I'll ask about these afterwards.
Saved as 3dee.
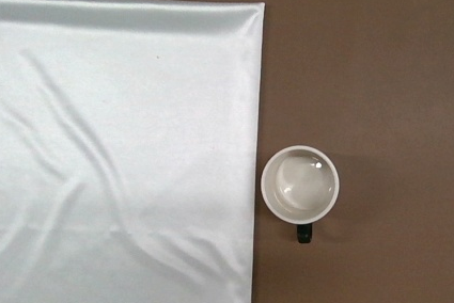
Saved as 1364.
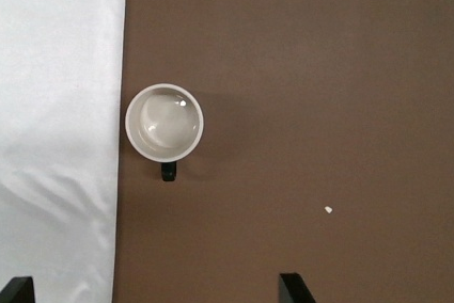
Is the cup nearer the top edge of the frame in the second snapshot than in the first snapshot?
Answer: yes
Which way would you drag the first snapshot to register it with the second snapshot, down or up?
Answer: up
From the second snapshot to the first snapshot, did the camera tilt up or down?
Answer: up
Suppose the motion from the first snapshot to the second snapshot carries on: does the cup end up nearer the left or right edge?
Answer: left
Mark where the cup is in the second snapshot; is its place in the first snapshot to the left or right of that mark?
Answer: right
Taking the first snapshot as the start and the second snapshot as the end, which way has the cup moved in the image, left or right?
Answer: left
